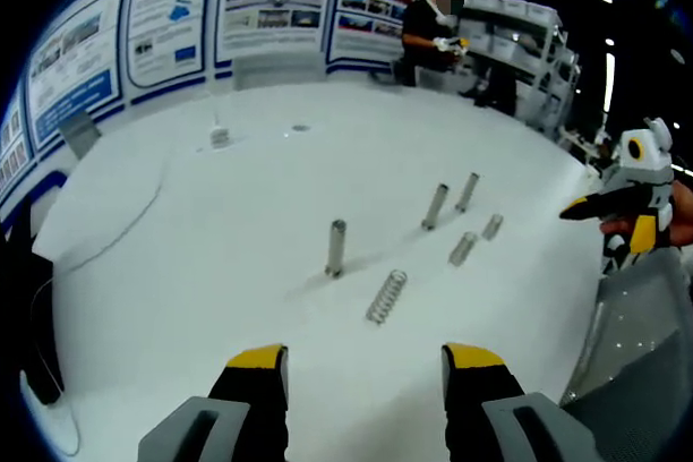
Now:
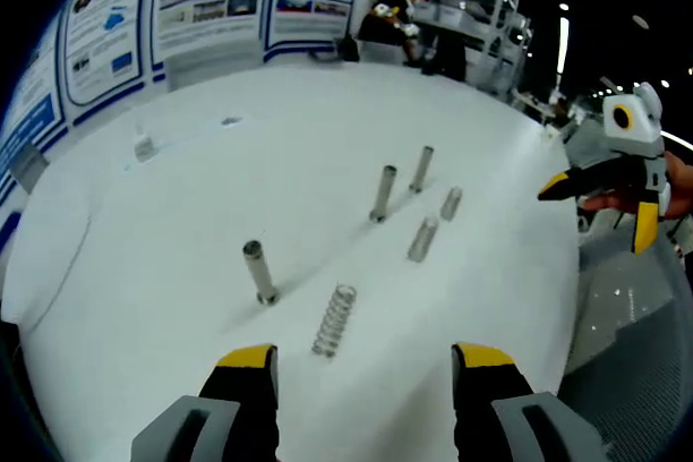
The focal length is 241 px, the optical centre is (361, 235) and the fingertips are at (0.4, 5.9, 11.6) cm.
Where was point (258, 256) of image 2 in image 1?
[342, 232]
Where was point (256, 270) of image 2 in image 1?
[335, 243]
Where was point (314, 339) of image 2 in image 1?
[368, 308]
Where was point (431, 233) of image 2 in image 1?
[470, 245]
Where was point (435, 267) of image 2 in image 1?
[470, 273]
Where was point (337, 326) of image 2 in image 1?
[388, 302]
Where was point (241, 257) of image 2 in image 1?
[326, 230]
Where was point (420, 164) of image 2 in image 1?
[466, 188]
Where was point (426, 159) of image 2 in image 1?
[472, 184]
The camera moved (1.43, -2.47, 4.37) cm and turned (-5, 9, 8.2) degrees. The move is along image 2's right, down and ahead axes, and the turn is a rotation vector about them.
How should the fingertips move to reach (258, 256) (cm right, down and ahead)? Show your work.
Match in image 1: (342, 232)
Lens distortion: too large to triangulate
Estimated depth ≈ 12.3 cm
Right of the camera ≈ -5.6 cm
Down from the camera ≈ 1.2 cm
Offset = (right, down, depth) − fingertips = (-5.6, 1.2, 12.3) − (0.4, 5.9, 11.6) = (-6.0, -4.7, 0.7) cm
Would the fingertips close on that exact spot? no
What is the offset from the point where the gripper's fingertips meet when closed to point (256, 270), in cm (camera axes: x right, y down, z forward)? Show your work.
Match in image 1: (335, 243)
Lens distortion: small
Without the rotation = (335, 243) rotated by (5, -9, -8.2) degrees = (296, 228)
Disparity in y = 228 − 270 = -42 px
Pixels from centre = 228 − 235 = -7 px
Depth = (focal length × move down − pixels from centre × move ahead) ÷ disparity = (241 × (-2.47) − (-7) × 4.37) ÷ (-42) = (-595.27 − (-30.59)) ÷ (-42) = -564.68 ÷ (-42) = 13.4 cm
Right of the camera ≈ -6.3 cm
Down from the camera ≈ 2.1 cm
Offset = (right, down, depth) − fingertips = (-6.3, 2.1, 13.4) − (0.4, 5.9, 11.6) = (-6.7, -3.8, 1.8) cm
Would the fingertips close on that exact spot? no
